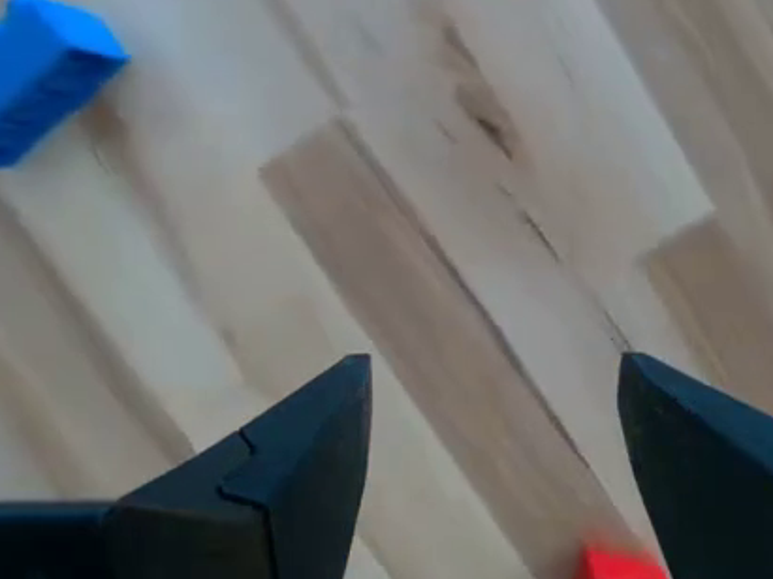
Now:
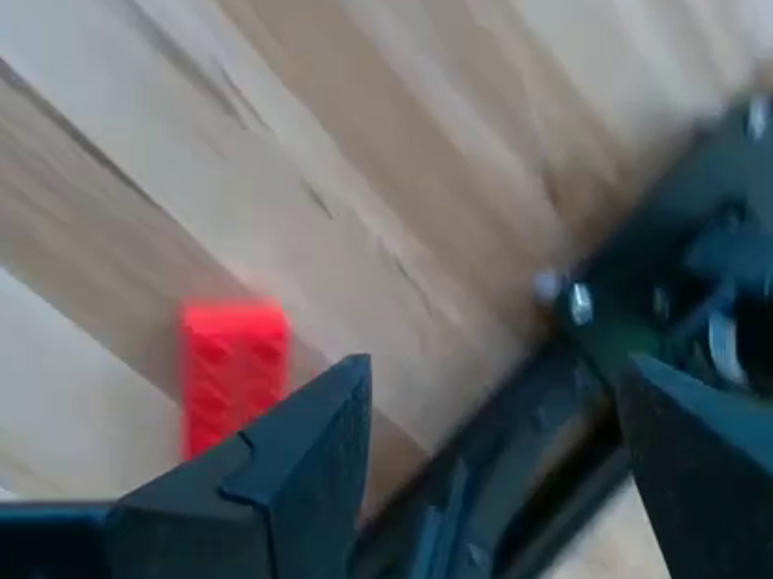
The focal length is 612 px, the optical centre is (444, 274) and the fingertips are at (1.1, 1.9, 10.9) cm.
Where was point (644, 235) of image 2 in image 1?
out of view
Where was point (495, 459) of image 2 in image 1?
out of view
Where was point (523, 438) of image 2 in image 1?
out of view
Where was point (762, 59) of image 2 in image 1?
out of view
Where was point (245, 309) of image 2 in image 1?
[637, 564]
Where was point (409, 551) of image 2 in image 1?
out of view
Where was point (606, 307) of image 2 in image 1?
out of view
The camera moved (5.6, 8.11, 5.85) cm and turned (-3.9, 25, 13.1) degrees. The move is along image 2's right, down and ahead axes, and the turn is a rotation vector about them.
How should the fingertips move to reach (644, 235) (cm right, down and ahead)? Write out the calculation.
Same point in image 1: out of view, so can't triangulate
Estimated depth ≈ 24.0 cm
Right of the camera = (x − centre x) × depth / focal length = (644 − 444) × 24.0 / 612 = 7.8 cm
Down from the camera = (y − centre y) × depth / focal length = (235 − 274) × 24.0 / 612 = -1.5 cm
Offset = (right, down, depth) − fingertips = (7.8, -1.5, 24.0) − (1.1, 1.9, 10.9) = (6.7, -3.4, 13.1) cm
Would the fingertips close on that exact spot? no
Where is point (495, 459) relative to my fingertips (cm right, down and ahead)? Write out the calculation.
Same point in image 1: out of view, so can't triangulate
Estimated depth ≈ 24.4 cm
Right of the camera = (x − centre x) × depth / focal length = (495 − 444) × 24.4 / 612 = 2.0 cm
Down from the camera = (y − centre y) × depth / focal length = (459 − 274) × 24.4 / 612 = 7.4 cm
Offset = (right, down, depth) − fingertips = (2.0, 7.4, 24.4) − (1.1, 1.9, 10.9) = (0.9, 5.5, 13.5) cm
Would the fingertips close on that exact spot? no
